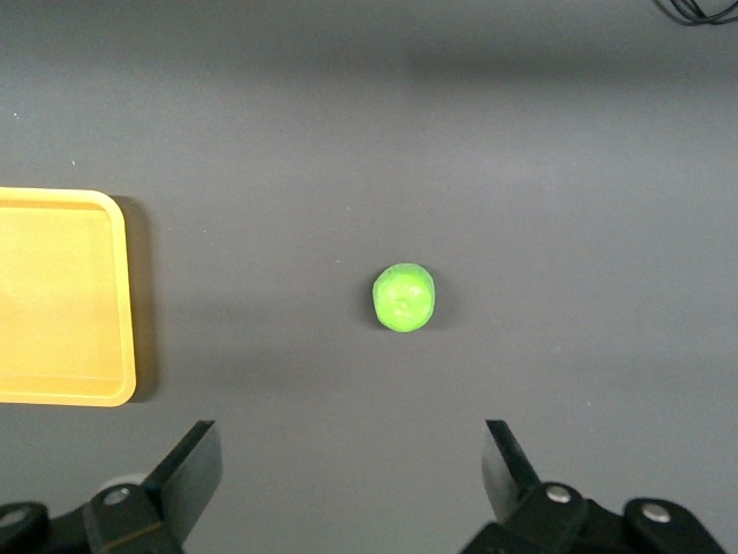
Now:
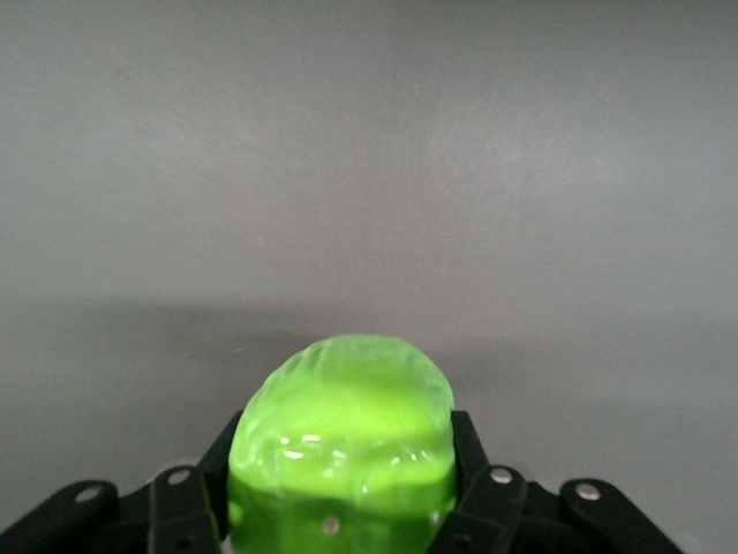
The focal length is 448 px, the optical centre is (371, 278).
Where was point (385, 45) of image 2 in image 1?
[403, 119]
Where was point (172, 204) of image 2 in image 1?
[305, 196]
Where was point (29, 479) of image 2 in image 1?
[239, 327]
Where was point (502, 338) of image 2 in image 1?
[459, 254]
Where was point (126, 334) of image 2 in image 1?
[284, 257]
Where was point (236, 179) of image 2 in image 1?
[335, 183]
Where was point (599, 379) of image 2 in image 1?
[505, 273]
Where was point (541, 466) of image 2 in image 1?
[479, 315]
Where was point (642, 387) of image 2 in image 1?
[526, 276]
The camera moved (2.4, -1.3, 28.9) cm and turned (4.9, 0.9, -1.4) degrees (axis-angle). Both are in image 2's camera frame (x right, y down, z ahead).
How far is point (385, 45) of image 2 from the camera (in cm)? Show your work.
Match in image 1: (403, 119)
Lens distortion: small
With the camera's turn undone = (403, 119) rotated by (-4.9, -0.9, 1.4) degrees = (399, 162)
Shift in y = 162 − 45 = 117 px
Pixels from centre = 162 − 278 = -116 px
Depth = (focal length × move down − pixels from centre × move ahead) / shift = (448 × (-1.3) − (-116) × 28.9) / 117 = (-582.4 − (-3352.4)) / 117 = 2770 / 117 = 23.7 cm
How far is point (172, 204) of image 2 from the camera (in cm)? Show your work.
Match in image 1: (305, 196)
Lens distortion: small
With the camera's turn undone = (305, 196) rotated by (-4.9, -0.9, 1.4) degrees = (300, 233)
Shift in x = 300 − 172 = 128 px
Pixels from centre = 300 − 371 = -71 px
Depth = (focal length × move right − pixels from centre × move ahead) / shift = (448 × 2.4 − (-71) × 28.9) / 128 = (1075.2 − (-2051.9)) / 128 = 3127.1 / 128 = 24.4 cm
